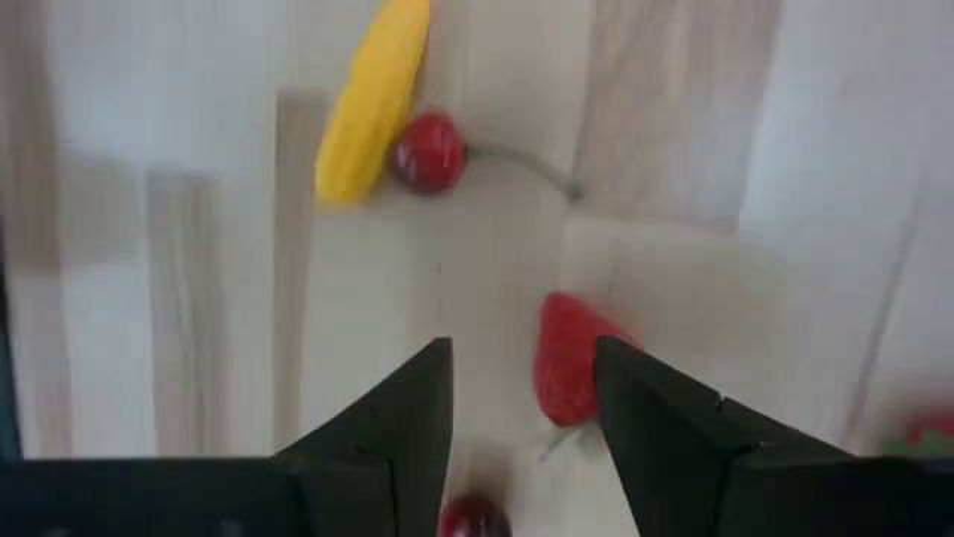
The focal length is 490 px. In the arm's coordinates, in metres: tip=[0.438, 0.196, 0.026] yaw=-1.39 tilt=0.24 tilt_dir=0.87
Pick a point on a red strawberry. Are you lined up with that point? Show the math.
Red strawberry: at (564, 360)
Going straight down, the gripper lands at: (532, 314)
Error right in the picture: about 0.009 m
Error up in the picture: about -0.010 m
Picture right, in the arm's axes = (cos(yaw), sin(yaw)) = (cos(-1.39), sin(-1.39)) = (0.180, -0.984)
Picture up, in the arm's axes = (-sin(yaw), cos(yaw)) = (0.984, 0.180)
Move = error right * picture right + error up * picture up = 0.009 * (0.180, -0.984) + (-0.010) * (0.984, 0.180) = (-0.008, -0.011) m
Target = tip + move = (0.438, 0.196) + (-0.008, -0.011) = (0.430, 0.185) m
Length of the move = sqrt((-0.008)^2 + (-0.011)^2) = 0.014 m
Lined up (within 0.02 m)? 0.014 < 0.02, so yes
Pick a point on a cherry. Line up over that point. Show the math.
Cherry: at (428, 152)
Going straight down, the gripper lands at: (532, 314)
Error right in the picture: about -0.028 m
Error up in the picture: about 0.046 m
Picture right, in the arm's axes = (cos(yaw), sin(yaw)) = (cos(-1.39), sin(-1.39)) = (0.180, -0.984)
Picture up, in the arm's axes = (-sin(yaw), cos(yaw)) = (0.984, 0.180)
Move = error right * picture right + error up * picture up = -0.028 * (0.180, -0.984) + 0.046 * (0.984, 0.180) = (0.040, 0.036) m
Target = tip + move = (0.438, 0.196) + (0.040, 0.036) = (0.478, 0.232) m
Length of the move = sqrt(0.040^2 + 0.036^2) = 0.054 m
Lined up to begin with (within 0.02 m)? 0.054 >= 0.02, so no
